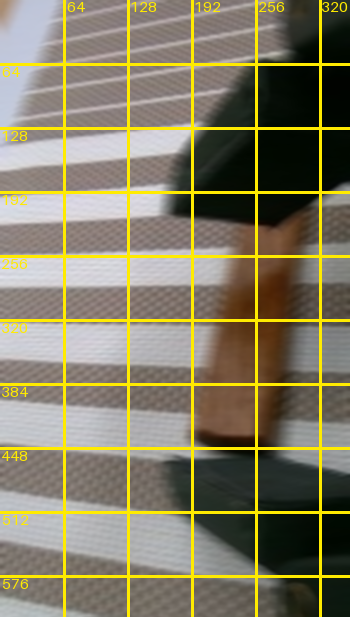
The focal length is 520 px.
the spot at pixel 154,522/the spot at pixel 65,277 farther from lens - the spot at pixel 65,277
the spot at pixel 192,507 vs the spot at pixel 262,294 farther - the spot at pixel 262,294
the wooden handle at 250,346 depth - 10.8 centimetres
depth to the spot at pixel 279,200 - 9.3 centimetres
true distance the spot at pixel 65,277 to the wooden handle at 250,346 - 6.2 centimetres
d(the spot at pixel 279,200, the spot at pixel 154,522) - 6.8 centimetres
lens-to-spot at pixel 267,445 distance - 10.0 centimetres
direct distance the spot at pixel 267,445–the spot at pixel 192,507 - 2.7 centimetres
